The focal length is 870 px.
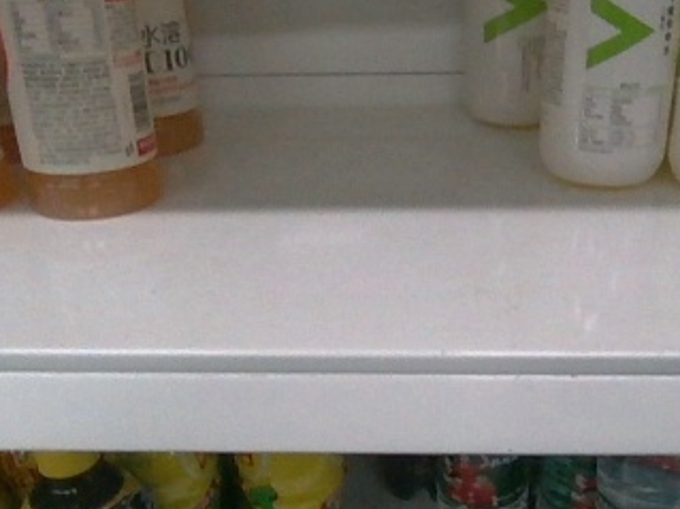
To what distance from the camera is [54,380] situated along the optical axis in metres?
0.301

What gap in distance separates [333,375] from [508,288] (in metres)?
0.087

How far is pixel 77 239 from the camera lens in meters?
0.401

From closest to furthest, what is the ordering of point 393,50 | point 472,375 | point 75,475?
1. point 472,375
2. point 75,475
3. point 393,50

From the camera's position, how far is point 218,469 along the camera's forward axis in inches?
20.90

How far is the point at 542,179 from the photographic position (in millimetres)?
449

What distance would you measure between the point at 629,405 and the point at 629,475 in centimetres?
21.0

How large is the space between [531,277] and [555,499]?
276mm

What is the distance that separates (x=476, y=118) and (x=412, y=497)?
0.302 metres

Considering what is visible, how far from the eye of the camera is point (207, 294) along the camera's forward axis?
1.120 ft

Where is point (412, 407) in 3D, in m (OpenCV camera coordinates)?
(0.025, 0.053, 0.291)

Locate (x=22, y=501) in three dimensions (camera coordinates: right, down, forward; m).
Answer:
(-0.171, 0.135, 0.471)

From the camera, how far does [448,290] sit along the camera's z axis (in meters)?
0.337

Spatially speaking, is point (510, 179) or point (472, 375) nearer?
point (472, 375)

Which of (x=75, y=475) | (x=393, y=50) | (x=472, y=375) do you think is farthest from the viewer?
(x=393, y=50)

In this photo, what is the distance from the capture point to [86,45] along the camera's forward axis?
0.394 m

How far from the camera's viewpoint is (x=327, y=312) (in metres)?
0.323

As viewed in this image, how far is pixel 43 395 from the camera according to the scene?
0.303m

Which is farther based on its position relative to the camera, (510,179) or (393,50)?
(393,50)

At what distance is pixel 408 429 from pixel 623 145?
0.202 meters

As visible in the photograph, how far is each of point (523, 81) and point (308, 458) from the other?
25.7cm

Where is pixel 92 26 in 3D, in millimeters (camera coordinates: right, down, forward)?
(-106, -98, 393)
